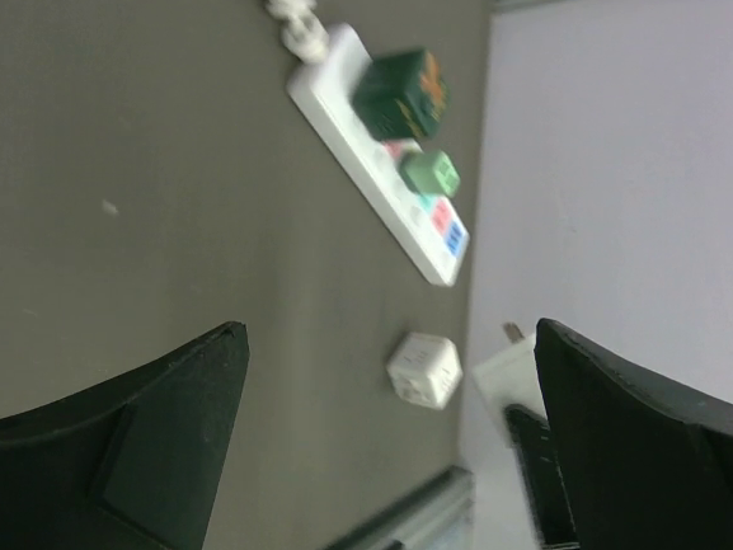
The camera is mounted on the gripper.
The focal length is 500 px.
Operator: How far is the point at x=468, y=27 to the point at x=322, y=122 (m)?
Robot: Around 0.354 m.
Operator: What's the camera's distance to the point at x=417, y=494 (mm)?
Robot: Around 640 mm.
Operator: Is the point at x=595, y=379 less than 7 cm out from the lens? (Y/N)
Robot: N.
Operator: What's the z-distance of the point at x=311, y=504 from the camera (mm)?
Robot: Around 462 mm.
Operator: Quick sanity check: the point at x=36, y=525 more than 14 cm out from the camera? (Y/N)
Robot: N.
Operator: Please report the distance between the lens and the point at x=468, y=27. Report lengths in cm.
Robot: Around 64.3 cm.
